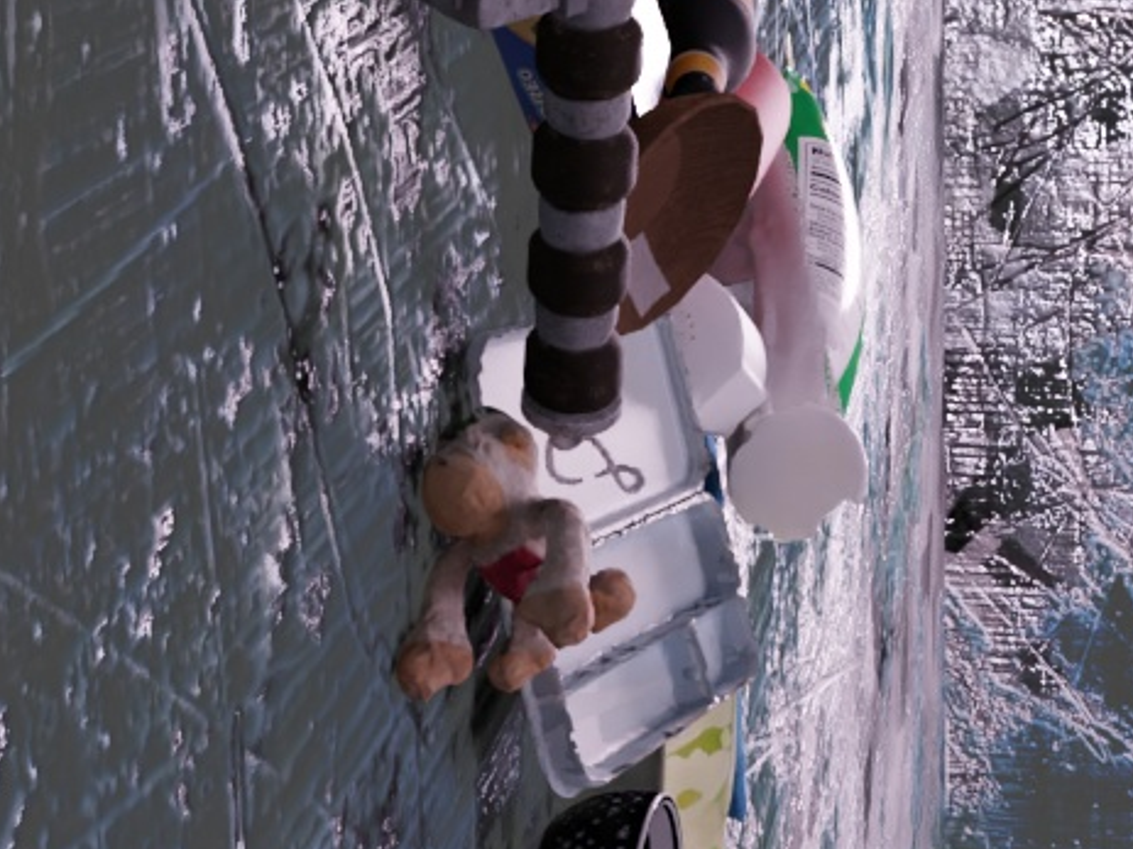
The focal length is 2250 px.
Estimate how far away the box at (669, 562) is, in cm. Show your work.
Edges: (517, 328), (593, 791)
True size ≈ 20.0 cm
Size in pixels = √((593 − 517)² + (791 − 328)²) = 469 px
Depth = focal length × true size ÷ size in pixels = 2250 × 20.0 ÷ 469 = 95.9 cm
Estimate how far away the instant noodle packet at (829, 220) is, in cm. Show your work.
Edges: (788, 69), (849, 408)
True size ≈ 21.8 cm
Size in pixels = √((849 − 788)² + (408 − 69)²) = 344 px
Depth = focal length × true size ÷ size in pixels = 2250 × 21.8 ÷ 344 = 142.6 cm
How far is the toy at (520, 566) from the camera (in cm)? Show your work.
Edges: (510, 414), (510, 692)
True size ≈ 10.2 cm
Size in pixels = 692 − 414 = 278 px
Depth = focal length × true size ÷ size in pixels = 2250 × 10.2 ÷ 278 = 82.6 cm
